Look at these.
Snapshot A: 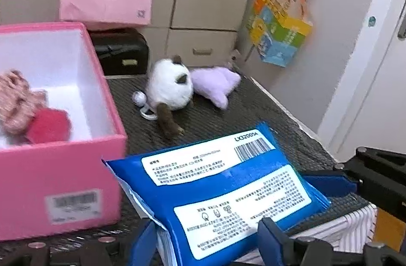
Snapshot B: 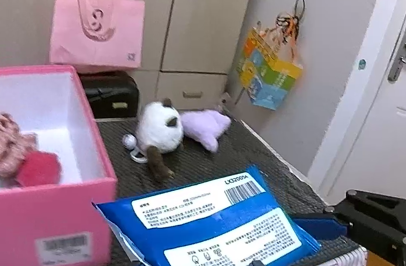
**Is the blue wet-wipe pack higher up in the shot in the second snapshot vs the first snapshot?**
no

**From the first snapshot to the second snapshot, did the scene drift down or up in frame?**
down

